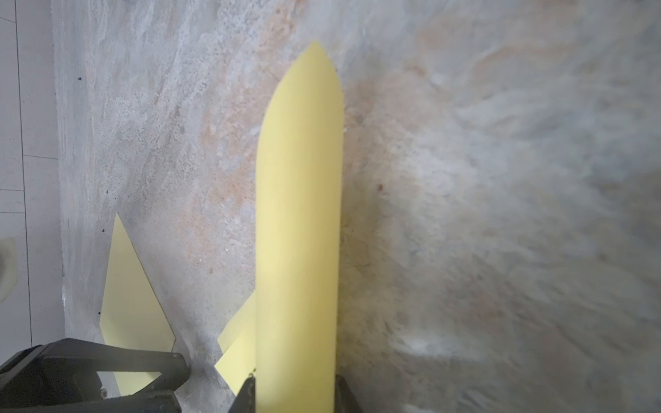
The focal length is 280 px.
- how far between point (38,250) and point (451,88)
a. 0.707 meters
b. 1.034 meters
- a
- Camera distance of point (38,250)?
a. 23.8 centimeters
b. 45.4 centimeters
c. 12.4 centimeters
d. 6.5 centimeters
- b
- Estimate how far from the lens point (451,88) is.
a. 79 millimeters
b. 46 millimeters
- a
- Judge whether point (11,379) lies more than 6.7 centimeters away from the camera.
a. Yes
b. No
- a
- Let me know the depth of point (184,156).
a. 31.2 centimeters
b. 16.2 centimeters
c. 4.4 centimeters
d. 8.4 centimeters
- b
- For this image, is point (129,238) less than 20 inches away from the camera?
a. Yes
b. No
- a
